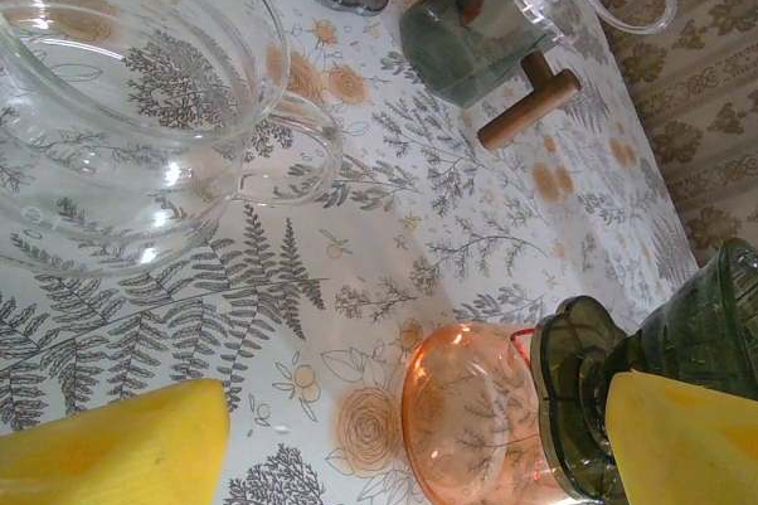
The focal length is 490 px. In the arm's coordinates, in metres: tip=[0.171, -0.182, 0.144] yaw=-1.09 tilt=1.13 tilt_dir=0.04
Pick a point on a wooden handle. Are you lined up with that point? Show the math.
Wooden handle: pixel (552, 92)
Where the gripper would land if lowered vertically: (173, 441)
Offset right in the image ~ 0.175 m
Offset up in the image ~ 0.220 m
Image right, in the arm's axes = (cos(yaw), sin(yaw)) = (cos(-1.09), sin(-1.09)) = (0.462, -0.887)
Image up, in the arm's axes = (-sin(yaw), cos(yaw)) = (0.887, 0.462)
Move = offset right * image right + offset up * image up = 0.175 * (0.462, -0.887) + 0.220 * (0.887, 0.462) = (0.276, -0.054) m
Goal = tip + move = (0.171, -0.182) + (0.276, -0.054) = (0.447, -0.236) m
Distance to move = sqrt(0.276**2 + (-0.054)**2) = 0.281 m
Lined up (within 0.02 m)? 0.281 >= 0.02, so no
